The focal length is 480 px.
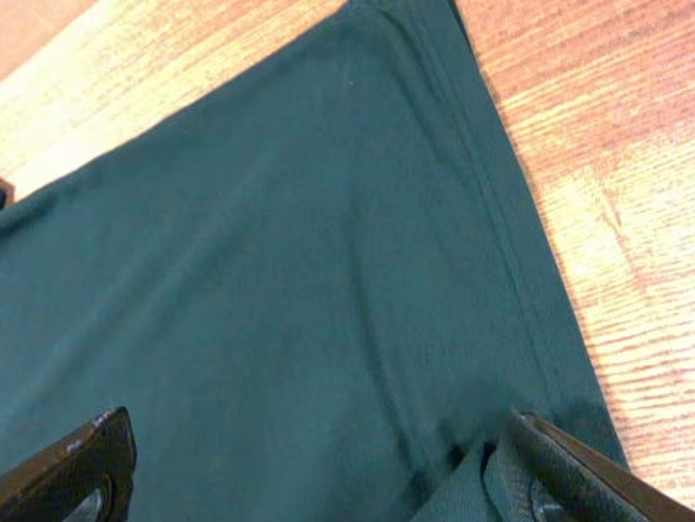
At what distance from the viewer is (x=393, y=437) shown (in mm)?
218

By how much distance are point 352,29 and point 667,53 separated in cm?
14.9

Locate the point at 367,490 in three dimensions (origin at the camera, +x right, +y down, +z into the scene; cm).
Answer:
(0.9, 10.6, 21.9)

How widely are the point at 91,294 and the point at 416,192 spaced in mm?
226

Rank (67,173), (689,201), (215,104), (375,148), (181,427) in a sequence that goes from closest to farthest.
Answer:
(689,201)
(375,148)
(181,427)
(215,104)
(67,173)

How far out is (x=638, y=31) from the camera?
0.674 ft

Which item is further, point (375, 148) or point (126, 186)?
point (126, 186)

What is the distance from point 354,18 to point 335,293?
0.500ft

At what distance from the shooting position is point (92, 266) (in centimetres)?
31.3

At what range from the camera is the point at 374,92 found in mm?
249

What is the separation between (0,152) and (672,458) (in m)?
0.483

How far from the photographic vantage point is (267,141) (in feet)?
0.890

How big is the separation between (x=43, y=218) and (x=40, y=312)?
7.0 cm

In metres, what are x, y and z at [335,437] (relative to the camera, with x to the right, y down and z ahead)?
(-0.006, 0.085, 0.229)

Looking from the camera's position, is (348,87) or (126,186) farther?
(126,186)

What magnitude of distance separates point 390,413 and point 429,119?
142mm

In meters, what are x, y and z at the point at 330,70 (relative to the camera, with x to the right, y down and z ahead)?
(-0.010, -0.105, 0.262)

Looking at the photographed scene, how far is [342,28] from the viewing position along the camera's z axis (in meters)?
0.263

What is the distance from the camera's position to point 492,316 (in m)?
0.210

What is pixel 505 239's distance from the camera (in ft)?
0.698

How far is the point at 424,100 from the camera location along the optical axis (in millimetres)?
238

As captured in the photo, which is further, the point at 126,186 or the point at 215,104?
the point at 126,186

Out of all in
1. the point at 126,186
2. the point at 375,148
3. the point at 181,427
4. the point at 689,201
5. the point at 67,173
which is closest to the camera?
the point at 689,201
